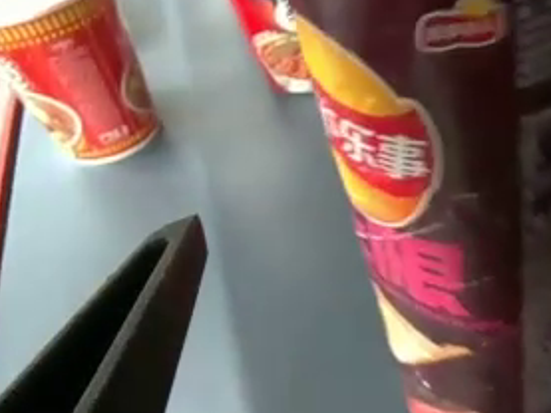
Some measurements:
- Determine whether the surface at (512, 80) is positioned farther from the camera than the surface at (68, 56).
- no
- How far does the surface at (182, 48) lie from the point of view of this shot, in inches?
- 20.9 inches
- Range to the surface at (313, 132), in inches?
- 16.1 inches
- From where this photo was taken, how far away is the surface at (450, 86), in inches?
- 4.4 inches
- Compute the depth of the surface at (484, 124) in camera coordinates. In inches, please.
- 4.5 inches
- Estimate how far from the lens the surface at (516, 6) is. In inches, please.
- 4.0 inches
